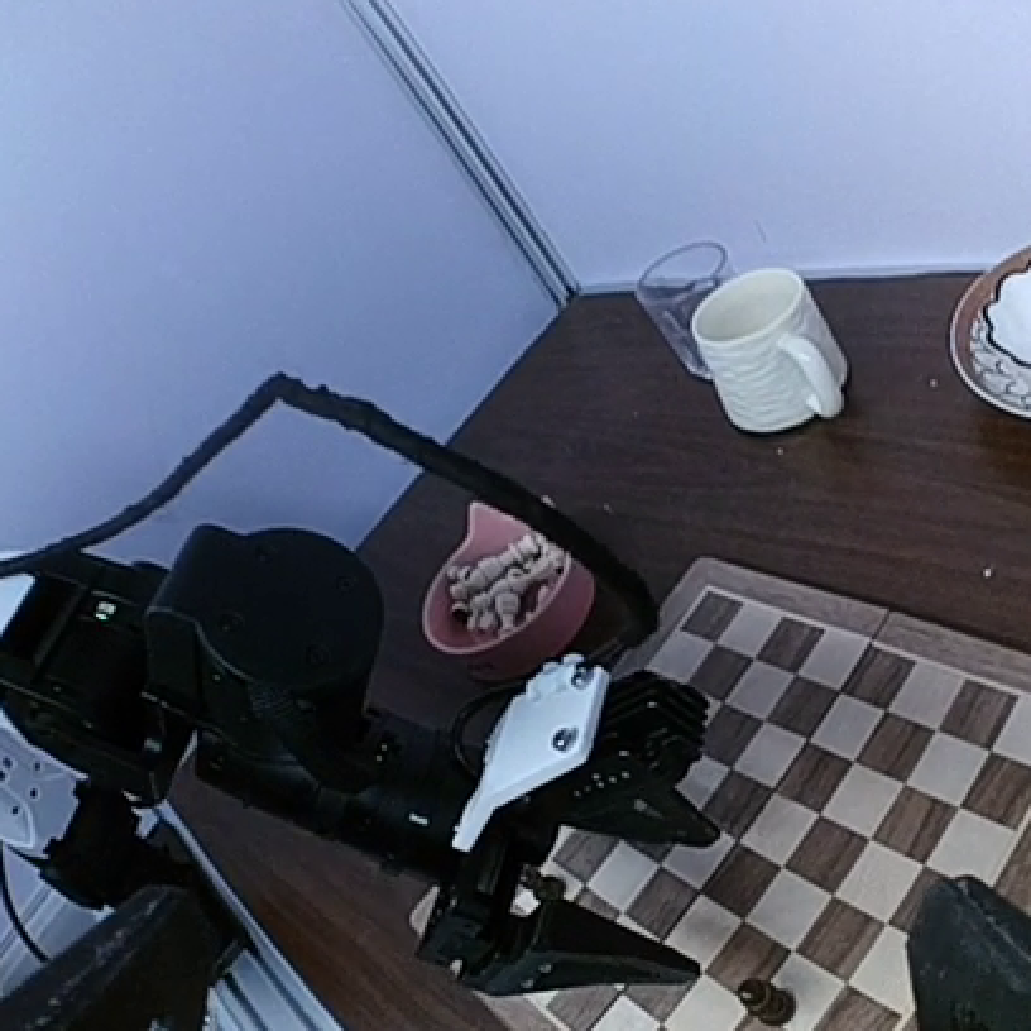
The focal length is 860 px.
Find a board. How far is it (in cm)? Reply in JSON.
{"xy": [893, 754], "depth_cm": 37.0}
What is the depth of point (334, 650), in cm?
23.7
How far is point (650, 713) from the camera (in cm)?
24.6
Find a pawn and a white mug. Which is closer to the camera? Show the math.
Pawn: pixel (769, 1001), depth: about 30.7 cm
White mug: pixel (764, 337), depth: about 56.9 cm
Depths: 30.7 < 56.9
Closer to the camera: pawn
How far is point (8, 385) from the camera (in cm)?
65.1
